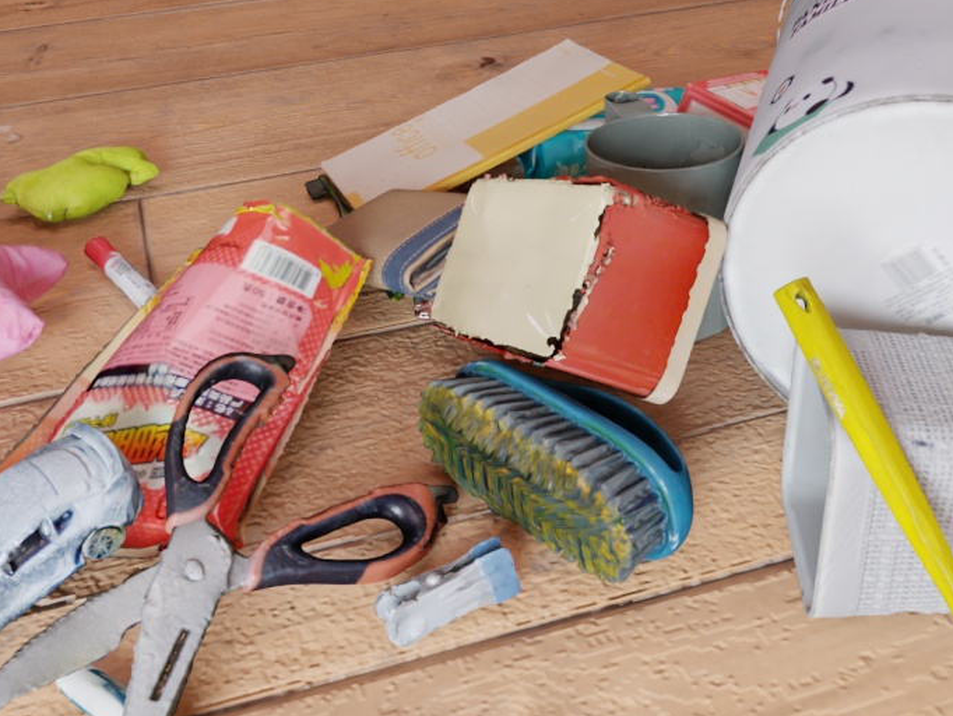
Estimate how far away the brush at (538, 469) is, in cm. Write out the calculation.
Edges: (430, 382), (680, 546)
Real size across the line of sight: about 12.9 cm
Apparent size = sqrt((680 - 430)^2 + (546 - 382)^2) = 299 px
Focal length: about 1280 px
Distance = focal length * real size / apparent size = 1280 * 12.9 / 299 = 55.2 cm
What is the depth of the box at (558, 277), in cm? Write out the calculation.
Edges: (456, 232), (704, 315)
Real size across the line of sight: about 12.2 cm
Apparent size = sqrt((704 - 456)^2 + (315 - 232)^2) = 262 px
Distance = focal length * real size / apparent size = 1280 * 12.2 / 262 = 59.6 cm
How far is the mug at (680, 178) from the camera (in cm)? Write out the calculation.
Edges: (716, 119), (697, 340)
Real size across the line of sight: about 12.3 cm
Apparent size = sqrt((716 - 697)^2 + (340 - 119)^2) = 222 px
Distance = focal length * real size / apparent size = 1280 * 12.3 / 222 = 70.9 cm
